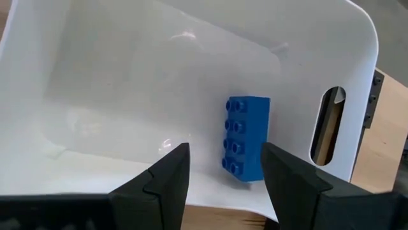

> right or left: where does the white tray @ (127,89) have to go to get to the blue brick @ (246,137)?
Right.
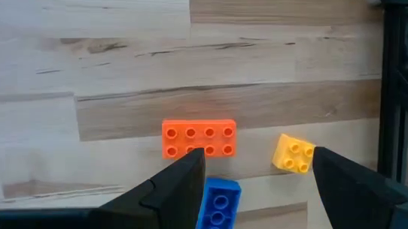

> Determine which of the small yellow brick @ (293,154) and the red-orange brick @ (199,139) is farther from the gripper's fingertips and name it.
The small yellow brick.
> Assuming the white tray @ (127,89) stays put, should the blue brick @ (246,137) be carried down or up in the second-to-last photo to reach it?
Up.
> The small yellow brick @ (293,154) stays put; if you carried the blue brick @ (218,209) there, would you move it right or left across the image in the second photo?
Right.
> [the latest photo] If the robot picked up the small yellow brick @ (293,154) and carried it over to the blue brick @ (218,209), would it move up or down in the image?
Down.
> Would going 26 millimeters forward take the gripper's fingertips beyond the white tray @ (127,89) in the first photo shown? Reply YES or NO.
NO.
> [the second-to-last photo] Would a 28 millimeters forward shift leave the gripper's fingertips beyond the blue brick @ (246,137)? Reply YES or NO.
NO.
